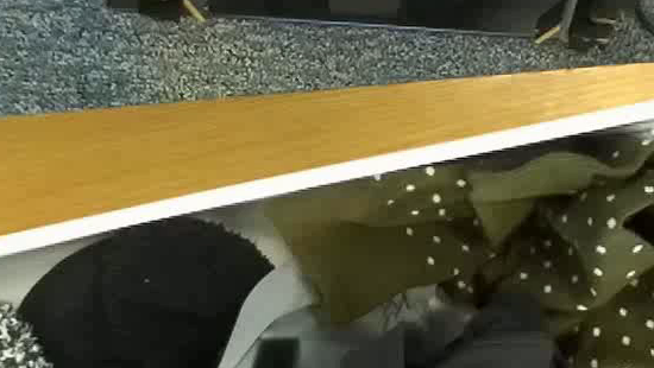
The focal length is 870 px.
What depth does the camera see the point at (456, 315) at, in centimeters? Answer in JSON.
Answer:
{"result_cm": 41.2}
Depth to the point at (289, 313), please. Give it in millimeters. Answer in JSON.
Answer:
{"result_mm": 415}
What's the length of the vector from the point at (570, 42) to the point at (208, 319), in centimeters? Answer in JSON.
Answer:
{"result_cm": 24.5}
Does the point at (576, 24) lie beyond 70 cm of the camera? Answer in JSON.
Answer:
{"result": false}
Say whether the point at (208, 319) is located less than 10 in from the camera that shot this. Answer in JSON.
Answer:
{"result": false}
